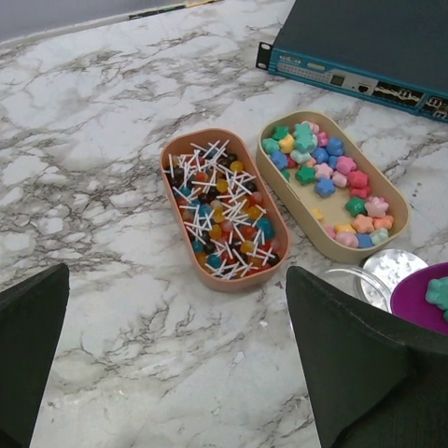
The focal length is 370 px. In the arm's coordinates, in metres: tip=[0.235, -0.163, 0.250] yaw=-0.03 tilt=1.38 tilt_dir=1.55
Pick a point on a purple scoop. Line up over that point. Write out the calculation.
Purple scoop: pixel (409, 305)
Going straight down, the gripper lands at: (188, 364)
Offset right in the picture ≈ 0.166 m
Offset up in the picture ≈ 0.024 m
Picture right, in the arm's axes = (cos(yaw), sin(yaw)) = (cos(-0.03), sin(-0.03)) = (1.000, -0.030)
Picture up, in the arm's axes = (-sin(yaw), cos(yaw)) = (0.030, 1.000)
Move = offset right × picture right + offset up × picture up = 0.166 × (1.000, -0.030) + 0.024 × (0.030, 1.000) = (0.167, 0.019) m
Target = tip + move = (0.235, -0.163) + (0.167, 0.019) = (0.402, -0.144) m
Distance to move = √(0.167² + 0.019²) = 0.168 m
Lined up to begin with (within 0.02 m)? 0.168 ≥ 0.02, so no
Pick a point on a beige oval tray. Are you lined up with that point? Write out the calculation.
Beige oval tray: pixel (299, 198)
Going straight down, the gripper lands at: (188, 364)
Offset right in the picture ≈ 0.118 m
Offset up in the picture ≈ 0.162 m
Picture right, in the arm's axes = (cos(yaw), sin(yaw)) = (cos(-0.03), sin(-0.03)) = (1.000, -0.030)
Picture up, in the arm's axes = (-sin(yaw), cos(yaw)) = (0.030, 1.000)
Move = offset right × picture right + offset up × picture up = 0.118 × (1.000, -0.030) + 0.162 × (0.030, 1.000) = (0.123, 0.158) m
Target = tip + move = (0.235, -0.163) + (0.123, 0.158) = (0.358, -0.005) m
Distance to move = √(0.123² + 0.158²) = 0.200 m
Lined up (within 0.02 m)? 0.200 ≥ 0.02, so no
